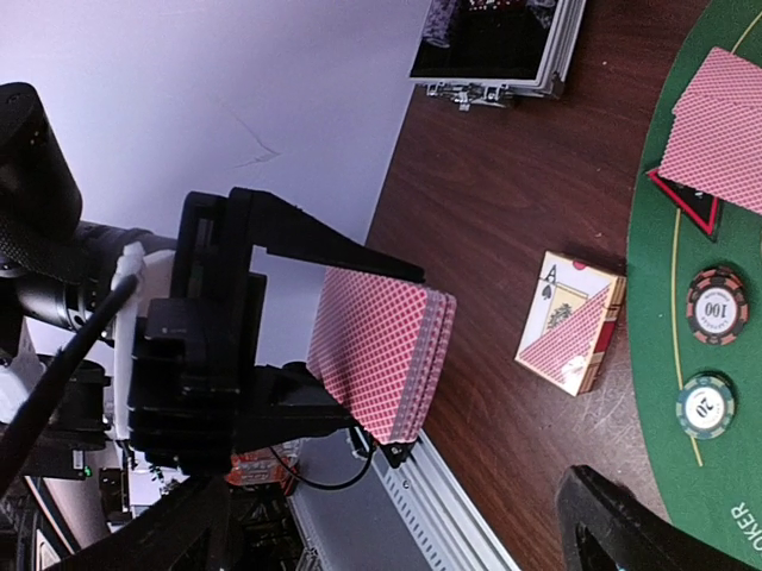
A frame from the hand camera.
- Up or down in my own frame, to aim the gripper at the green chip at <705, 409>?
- Down.
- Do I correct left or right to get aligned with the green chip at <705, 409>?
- Right.
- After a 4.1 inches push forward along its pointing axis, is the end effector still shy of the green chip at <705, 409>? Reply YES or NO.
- NO.
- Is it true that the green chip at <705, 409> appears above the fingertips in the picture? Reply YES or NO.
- YES.
